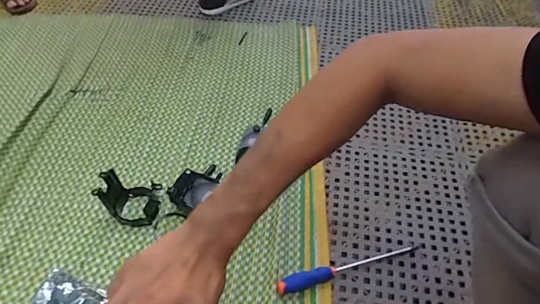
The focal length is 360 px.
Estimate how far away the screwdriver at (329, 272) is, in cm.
69.2
